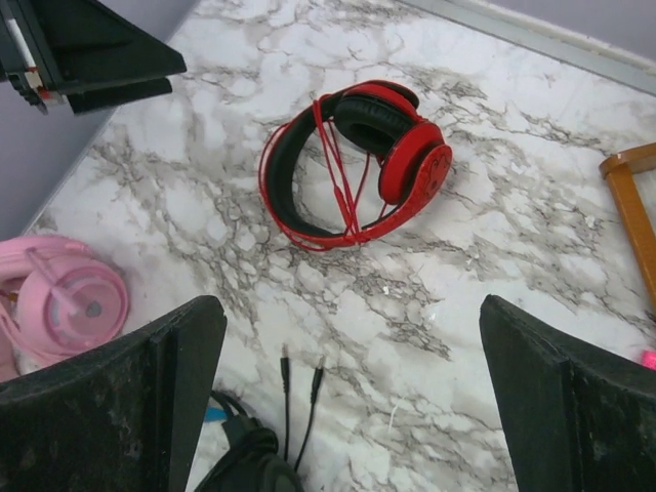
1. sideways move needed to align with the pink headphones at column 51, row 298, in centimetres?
Left by 30.2 cm.
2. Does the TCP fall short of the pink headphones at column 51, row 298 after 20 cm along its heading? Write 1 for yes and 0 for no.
0
